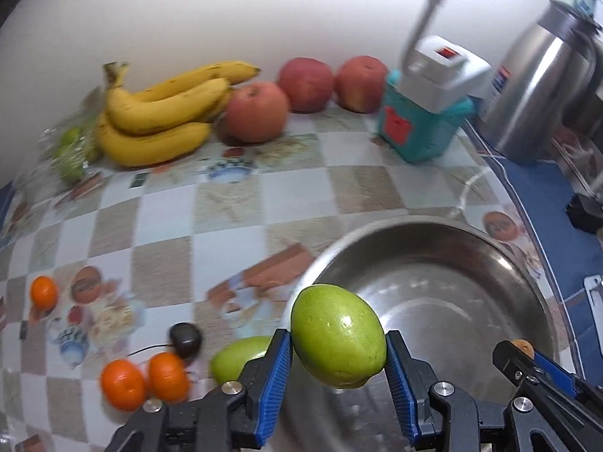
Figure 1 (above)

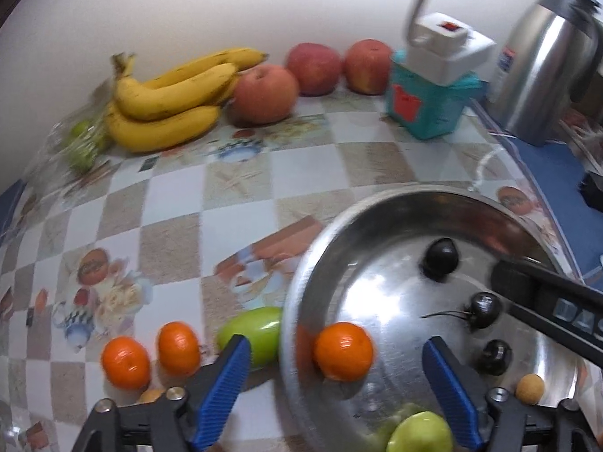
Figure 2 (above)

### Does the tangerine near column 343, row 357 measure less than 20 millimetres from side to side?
no

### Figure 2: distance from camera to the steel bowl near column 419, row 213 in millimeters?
about 206 millimetres

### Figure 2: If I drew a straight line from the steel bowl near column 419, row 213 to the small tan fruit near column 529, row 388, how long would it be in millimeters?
about 163 millimetres

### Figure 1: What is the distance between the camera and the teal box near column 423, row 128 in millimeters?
about 239 millimetres

